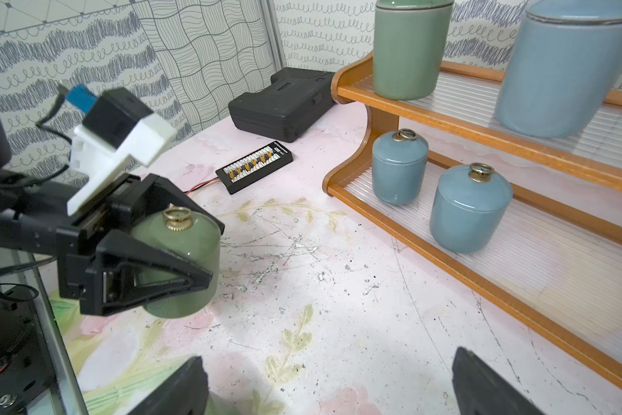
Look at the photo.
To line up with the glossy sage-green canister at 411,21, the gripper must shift right.
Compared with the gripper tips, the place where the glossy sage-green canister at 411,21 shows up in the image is higher.
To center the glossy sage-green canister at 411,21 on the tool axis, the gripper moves 7.9 centimeters right and 14.0 centimeters up.
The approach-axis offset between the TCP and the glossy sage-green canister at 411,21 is 24.3 centimeters.
